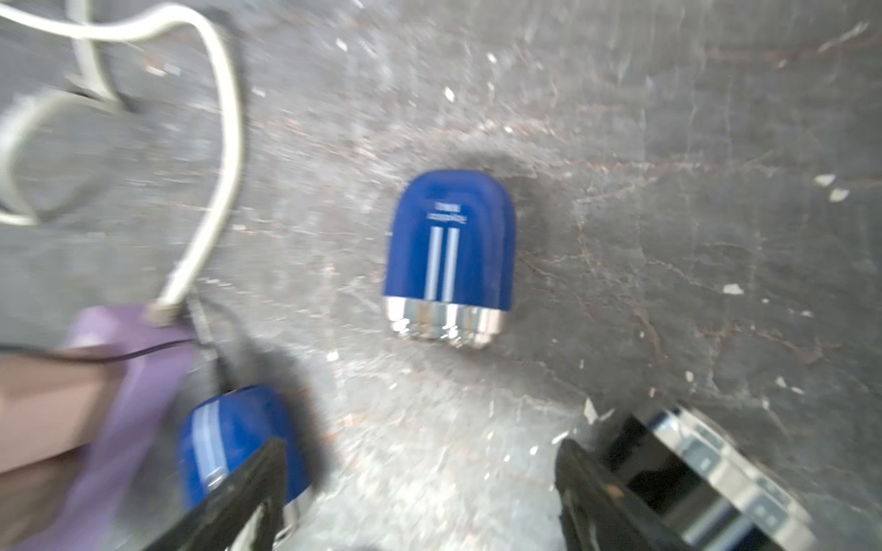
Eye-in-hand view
* **width of the blue shaver at pixel (451, 244):** 5 centimetres.
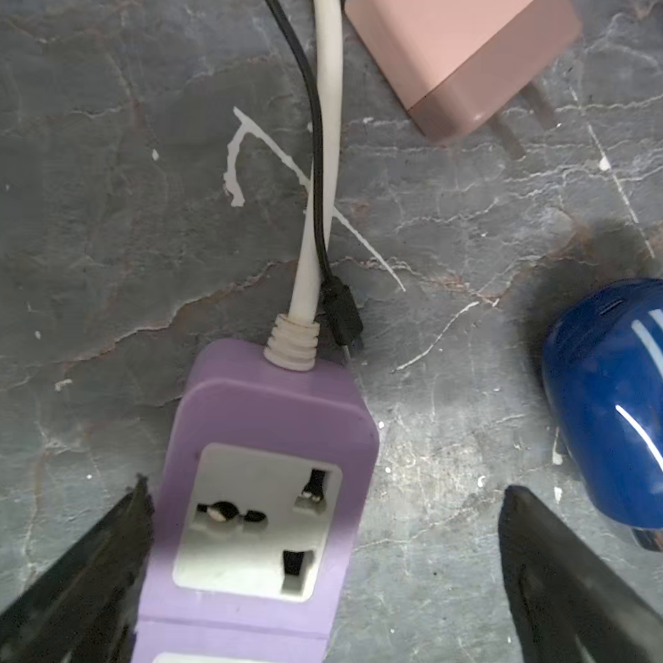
* **width of the white plug at pixel (258, 518):** 3 centimetres.
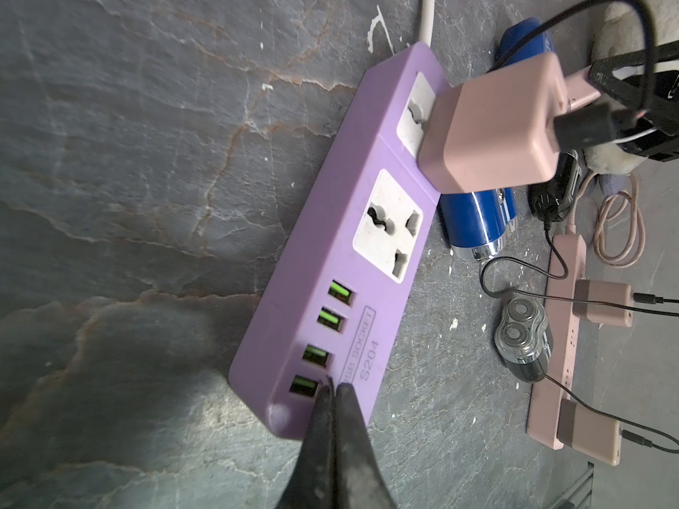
* **width of the shaver at pixel (521, 331):** 5 centimetres.
